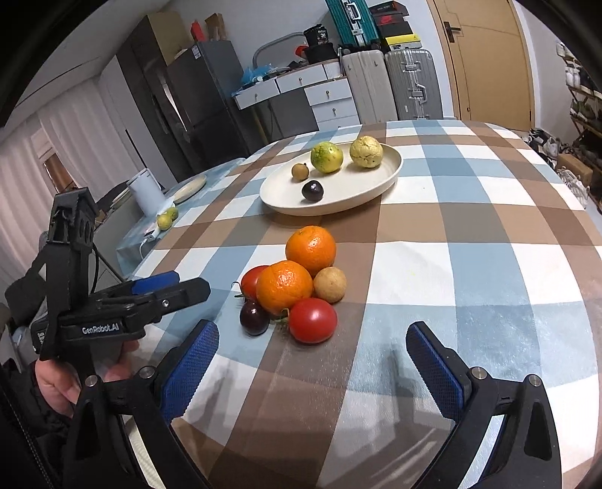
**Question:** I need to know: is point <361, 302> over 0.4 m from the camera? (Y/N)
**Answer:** N.

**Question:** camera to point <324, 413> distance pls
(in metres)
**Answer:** 0.119 m.

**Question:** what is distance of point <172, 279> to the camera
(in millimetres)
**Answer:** 233 mm.

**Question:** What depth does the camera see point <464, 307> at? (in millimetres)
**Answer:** 136 mm.

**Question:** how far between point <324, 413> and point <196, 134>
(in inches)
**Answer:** 109.7 in.

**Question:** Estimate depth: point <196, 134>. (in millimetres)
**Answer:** 2071 mm.

